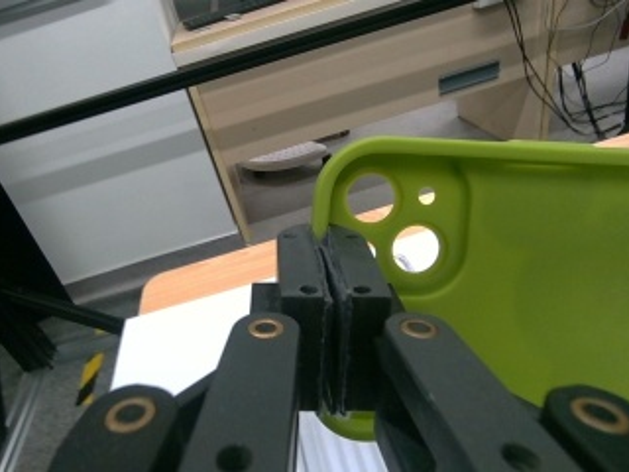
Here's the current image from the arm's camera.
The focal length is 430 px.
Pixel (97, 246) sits 1470 mm from the camera.
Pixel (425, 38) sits 1378 mm from the camera.
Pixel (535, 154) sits 93 mm from the camera.
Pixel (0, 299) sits 1126 mm from the camera.
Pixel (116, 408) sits 53 mm from the camera.
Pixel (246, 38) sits 1209 mm from the camera.
